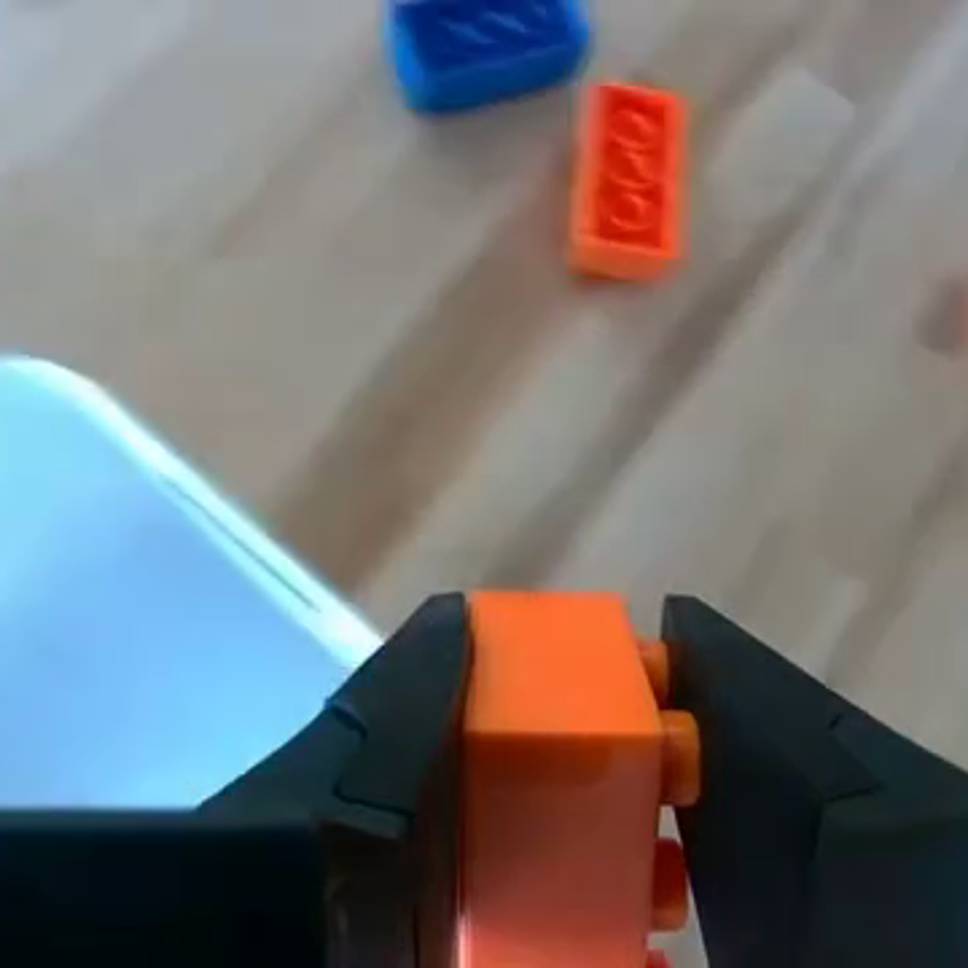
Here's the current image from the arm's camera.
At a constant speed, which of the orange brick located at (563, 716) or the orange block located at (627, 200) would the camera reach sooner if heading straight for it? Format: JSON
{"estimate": "the orange brick"}
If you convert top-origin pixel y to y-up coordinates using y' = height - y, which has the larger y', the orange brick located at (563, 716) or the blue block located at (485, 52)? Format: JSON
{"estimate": "the blue block"}
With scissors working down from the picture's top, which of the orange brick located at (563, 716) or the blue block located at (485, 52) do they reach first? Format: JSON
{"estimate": "the blue block"}
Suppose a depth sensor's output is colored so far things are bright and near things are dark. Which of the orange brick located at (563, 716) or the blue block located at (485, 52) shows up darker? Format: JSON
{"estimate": "the orange brick"}
